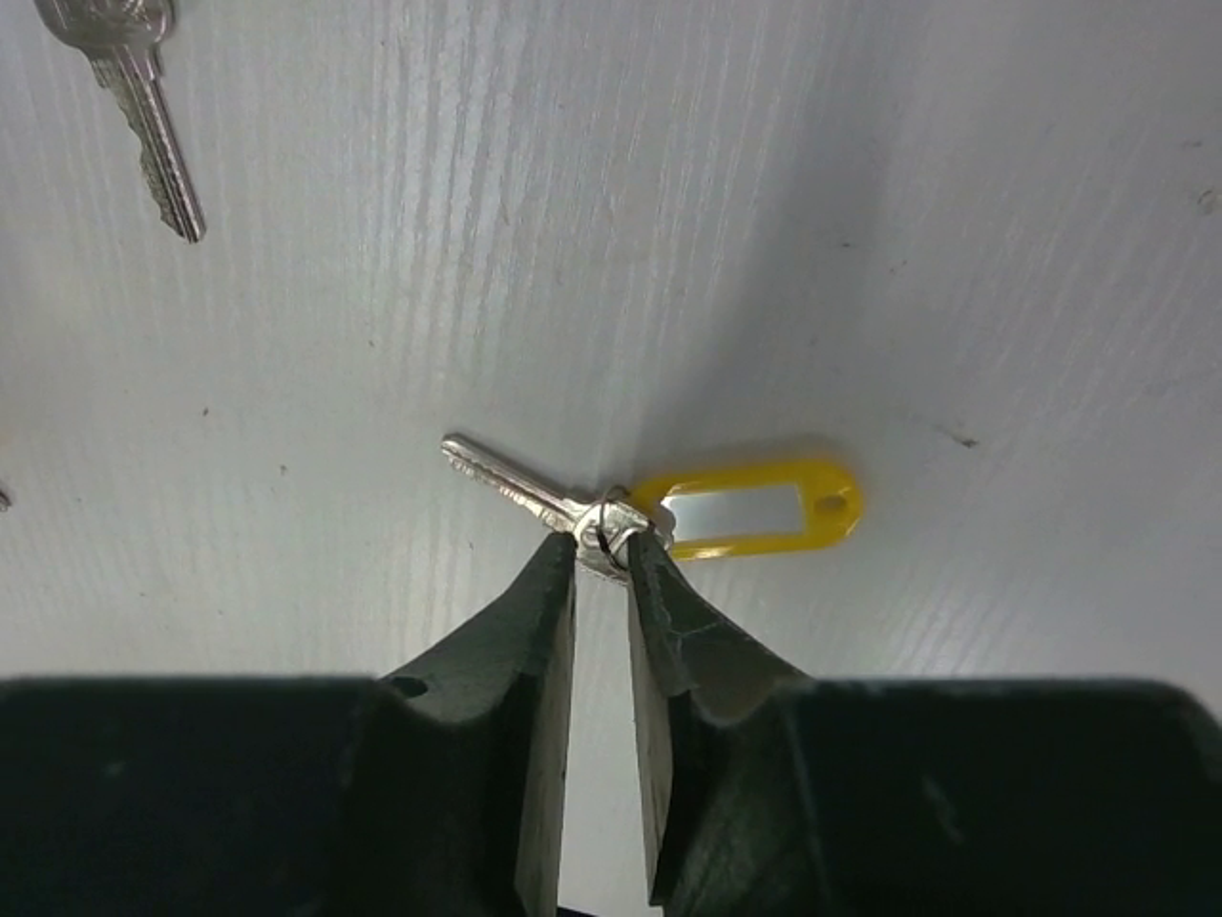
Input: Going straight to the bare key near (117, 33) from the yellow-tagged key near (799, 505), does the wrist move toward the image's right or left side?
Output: Left
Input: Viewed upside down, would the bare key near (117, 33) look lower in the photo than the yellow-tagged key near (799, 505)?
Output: Yes
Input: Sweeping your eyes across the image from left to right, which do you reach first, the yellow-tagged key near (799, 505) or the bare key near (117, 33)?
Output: The bare key
